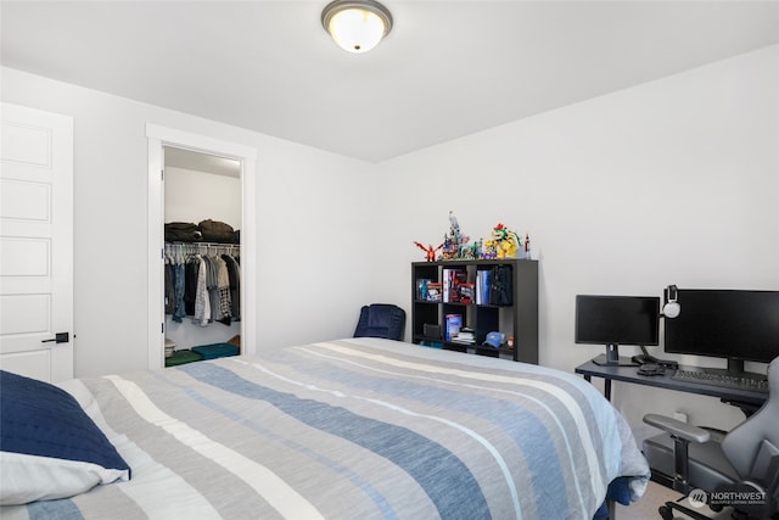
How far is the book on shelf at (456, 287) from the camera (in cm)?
334.0
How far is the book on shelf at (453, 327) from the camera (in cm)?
333.4
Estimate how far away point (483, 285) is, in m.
3.07
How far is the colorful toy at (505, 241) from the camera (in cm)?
309.0
